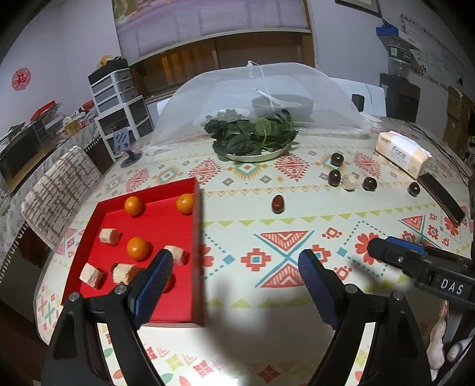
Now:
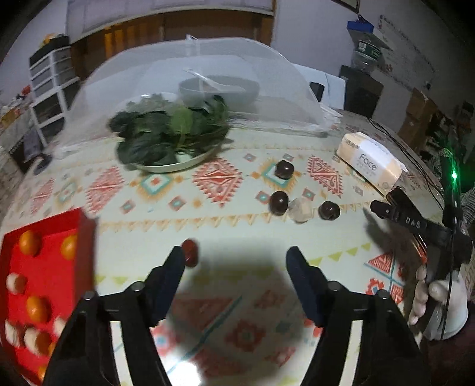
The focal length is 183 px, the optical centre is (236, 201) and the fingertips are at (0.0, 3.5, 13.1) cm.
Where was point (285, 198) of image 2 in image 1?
[338, 173]
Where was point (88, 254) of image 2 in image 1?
[199, 209]
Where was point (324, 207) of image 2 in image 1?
[365, 180]
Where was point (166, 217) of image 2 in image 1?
[259, 187]
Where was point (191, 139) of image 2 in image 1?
[271, 140]
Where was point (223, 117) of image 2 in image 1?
[290, 126]
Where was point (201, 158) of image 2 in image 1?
[279, 152]
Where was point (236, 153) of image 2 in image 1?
[302, 151]
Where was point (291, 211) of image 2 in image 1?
[343, 183]
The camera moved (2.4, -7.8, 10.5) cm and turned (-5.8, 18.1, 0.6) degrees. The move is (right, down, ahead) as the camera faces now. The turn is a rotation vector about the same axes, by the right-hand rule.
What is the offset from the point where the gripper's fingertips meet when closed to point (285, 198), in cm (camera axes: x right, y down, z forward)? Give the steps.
Same point in image 1: (338, 173)
Lens distortion: too large to triangulate
Depth ≈ 21.6 cm
Right of the camera ≈ 6.0 cm
Down from the camera ≈ -0.4 cm
From the fingertips = (right, down, depth) - fingertips = (6.0, -0.4, 21.6) - (0.0, 3.5, 13.1) = (6.0, -3.9, 8.5) cm
Would the fingertips close on that exact spot? no
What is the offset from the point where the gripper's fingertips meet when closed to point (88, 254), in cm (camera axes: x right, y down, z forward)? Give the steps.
Same point in image 1: (199, 209)
Lens distortion: too large to triangulate
Depth ≈ 15.3 cm
Right of the camera ≈ -17.0 cm
Down from the camera ≈ 6.2 cm
From the fingertips = (right, down, depth) - fingertips = (-17.0, 6.2, 15.3) - (0.0, 3.5, 13.1) = (-17.0, 2.7, 2.2) cm
Would the fingertips close on that exact spot? no
